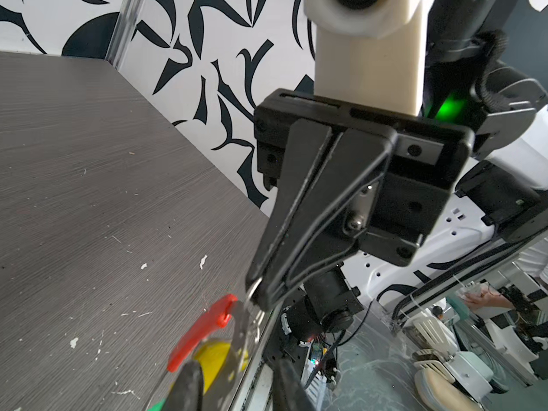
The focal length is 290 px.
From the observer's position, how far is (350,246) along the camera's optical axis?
0.158m

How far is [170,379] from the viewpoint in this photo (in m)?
0.331

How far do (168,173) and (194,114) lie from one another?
262mm

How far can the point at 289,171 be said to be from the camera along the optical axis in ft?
0.431

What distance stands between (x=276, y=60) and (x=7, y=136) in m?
0.558

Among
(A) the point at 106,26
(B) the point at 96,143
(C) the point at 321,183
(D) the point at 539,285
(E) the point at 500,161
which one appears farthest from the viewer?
(A) the point at 106,26

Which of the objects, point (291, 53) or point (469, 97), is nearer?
point (469, 97)

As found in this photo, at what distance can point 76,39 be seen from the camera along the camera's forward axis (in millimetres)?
672

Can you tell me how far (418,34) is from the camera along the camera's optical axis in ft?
0.383

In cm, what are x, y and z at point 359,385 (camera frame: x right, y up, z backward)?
(15.3, -31.0, -55.2)

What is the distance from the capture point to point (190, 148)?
2.395ft

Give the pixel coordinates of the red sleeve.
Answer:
(200, 333)

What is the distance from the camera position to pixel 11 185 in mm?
354

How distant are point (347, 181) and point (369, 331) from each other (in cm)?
66.1

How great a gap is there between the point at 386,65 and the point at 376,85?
1.1 centimetres

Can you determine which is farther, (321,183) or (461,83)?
(461,83)

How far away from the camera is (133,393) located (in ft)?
0.987

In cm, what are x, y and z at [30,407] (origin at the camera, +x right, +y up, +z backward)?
(-22.5, -17.5, -23.7)
